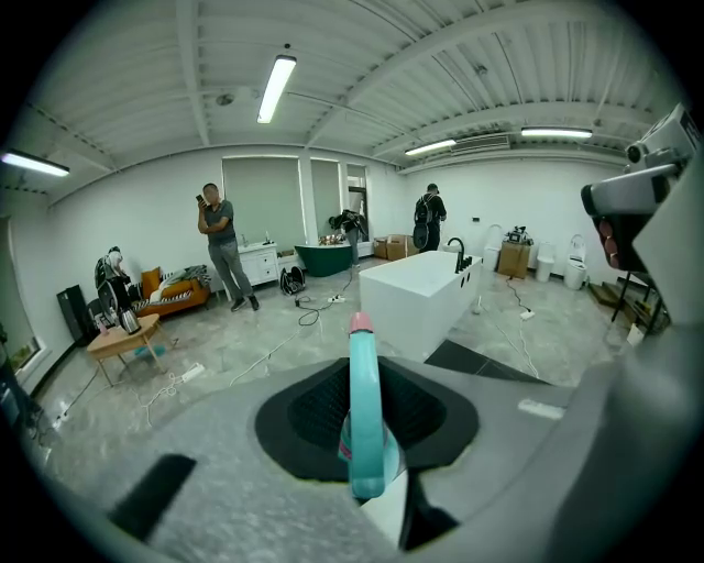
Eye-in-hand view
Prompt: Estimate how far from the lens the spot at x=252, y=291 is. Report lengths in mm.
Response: about 2156mm

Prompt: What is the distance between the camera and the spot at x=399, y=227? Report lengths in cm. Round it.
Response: about 530cm

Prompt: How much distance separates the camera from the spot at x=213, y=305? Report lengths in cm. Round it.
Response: about 226cm

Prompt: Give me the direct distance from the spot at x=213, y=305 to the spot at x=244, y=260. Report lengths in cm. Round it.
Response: about 94cm

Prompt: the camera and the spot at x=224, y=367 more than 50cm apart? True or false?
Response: true

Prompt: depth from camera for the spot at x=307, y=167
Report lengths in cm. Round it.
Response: about 321cm

